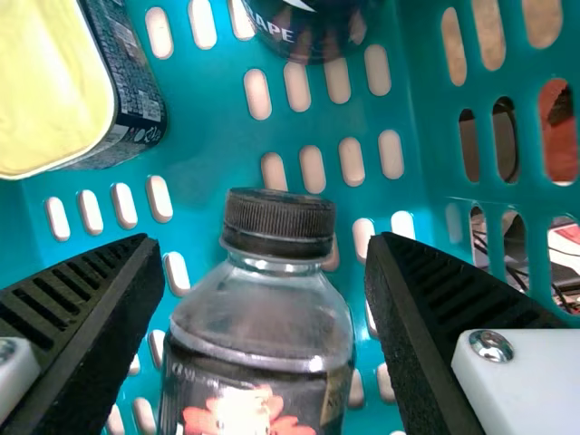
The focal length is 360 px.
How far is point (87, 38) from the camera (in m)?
0.111
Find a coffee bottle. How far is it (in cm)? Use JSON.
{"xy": [258, 344], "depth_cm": 10.5}
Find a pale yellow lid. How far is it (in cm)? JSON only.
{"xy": [45, 82], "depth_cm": 11.3}
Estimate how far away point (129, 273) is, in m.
0.097
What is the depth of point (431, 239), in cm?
16.3
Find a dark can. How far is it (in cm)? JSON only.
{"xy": [304, 27], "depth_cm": 11.0}
